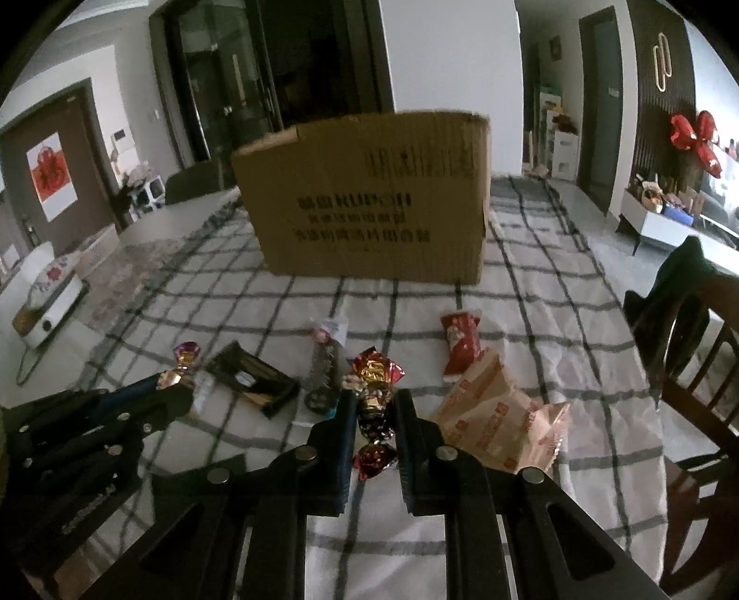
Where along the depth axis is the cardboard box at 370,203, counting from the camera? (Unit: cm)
The camera is 23 cm from the cardboard box at 370,203.

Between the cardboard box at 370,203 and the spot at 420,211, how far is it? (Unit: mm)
I'd say 42 mm.

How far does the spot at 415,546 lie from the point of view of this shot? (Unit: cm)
Roughly 11 cm from the viewpoint.

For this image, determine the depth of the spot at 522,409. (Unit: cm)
It's roughly 13 cm from the lens.

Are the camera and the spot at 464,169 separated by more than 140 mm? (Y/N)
Y

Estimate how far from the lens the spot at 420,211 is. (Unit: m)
0.23 m from the camera.

